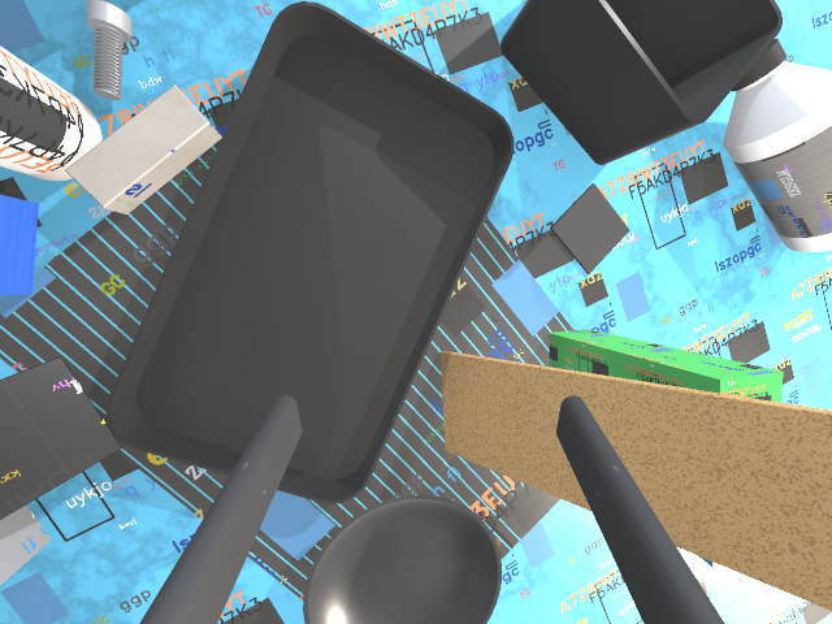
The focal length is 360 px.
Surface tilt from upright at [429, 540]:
90 degrees
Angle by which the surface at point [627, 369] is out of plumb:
0 degrees
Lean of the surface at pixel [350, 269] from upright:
90 degrees
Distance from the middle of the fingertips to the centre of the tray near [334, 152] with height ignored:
5.5 centimeters
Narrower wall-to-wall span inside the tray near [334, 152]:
15.0 centimeters
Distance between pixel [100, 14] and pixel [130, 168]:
7.8 centimeters
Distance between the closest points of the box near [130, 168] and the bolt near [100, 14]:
1.9 centimeters
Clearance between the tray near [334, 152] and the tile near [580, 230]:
5.6 centimeters
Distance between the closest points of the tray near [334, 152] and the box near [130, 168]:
1.0 centimeters
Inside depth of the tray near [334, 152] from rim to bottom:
2.5 centimeters
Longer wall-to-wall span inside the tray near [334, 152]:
26.3 centimeters
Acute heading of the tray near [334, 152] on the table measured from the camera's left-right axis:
66 degrees
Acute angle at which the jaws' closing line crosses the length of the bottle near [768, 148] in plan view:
47 degrees
